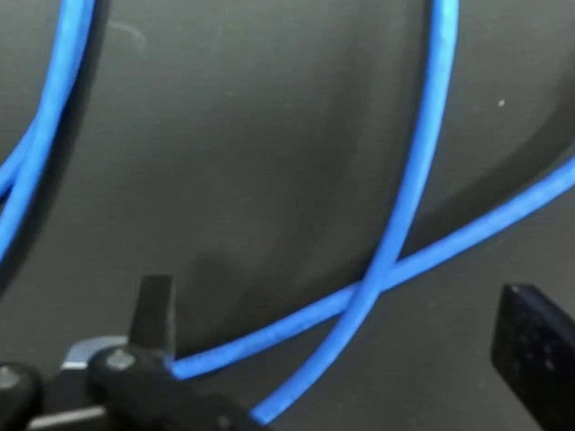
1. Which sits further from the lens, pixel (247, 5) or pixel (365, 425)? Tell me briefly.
Pixel (365, 425), I'd say.
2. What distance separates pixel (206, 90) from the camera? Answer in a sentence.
I'd say 17.9 centimetres.
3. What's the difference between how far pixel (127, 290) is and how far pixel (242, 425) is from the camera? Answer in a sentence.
Pixel (127, 290) is 10.2 centimetres farther back.
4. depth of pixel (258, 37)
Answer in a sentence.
The camera is 17.6 centimetres from pixel (258, 37).
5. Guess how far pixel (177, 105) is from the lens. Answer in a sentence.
I'd estimate 18.0 centimetres.
